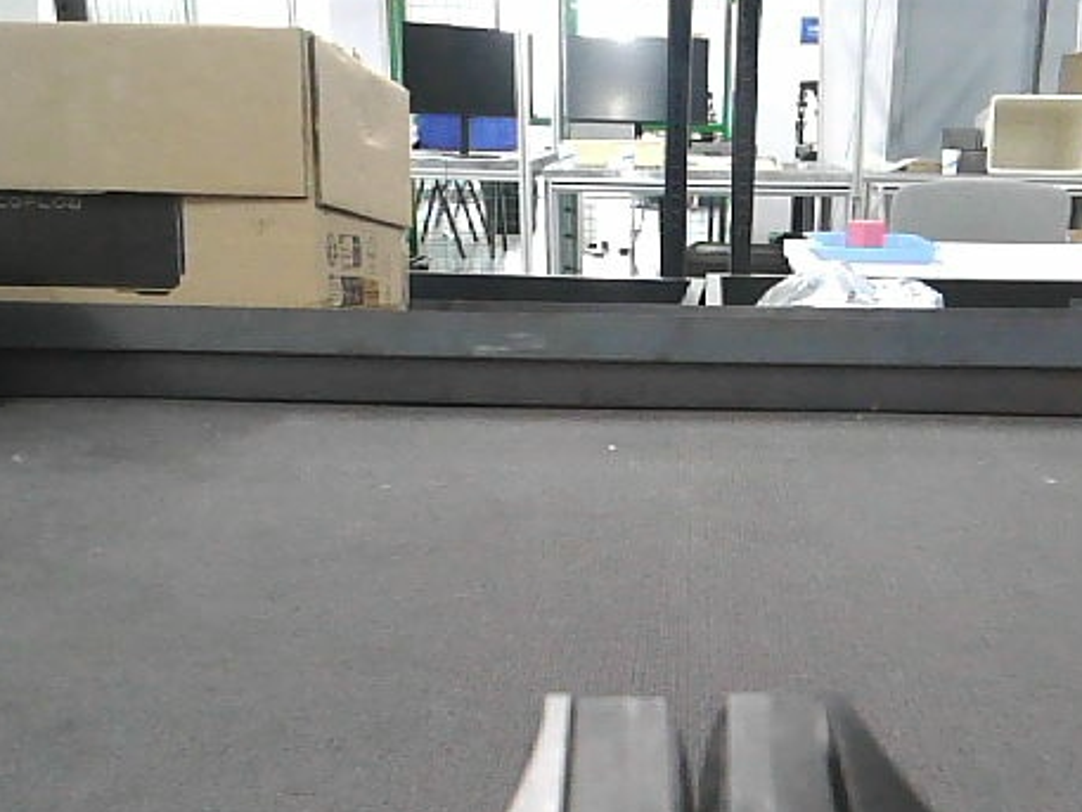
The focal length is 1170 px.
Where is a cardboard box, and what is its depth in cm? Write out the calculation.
Position in the image: (254, 147)
Opposite edges: (170, 301), (175, 27)
Span in pixels = sqrt((175 - 170)^2 + (301 - 27)^2) = 274 px
Physical span: about 21.0 cm
Distance from the camera = focal length * physical span / span in pixels = 1170 * 21.0 / 274 = 89.7 cm
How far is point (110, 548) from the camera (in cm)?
64.4
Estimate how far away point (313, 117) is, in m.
0.920
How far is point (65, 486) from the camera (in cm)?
74.0
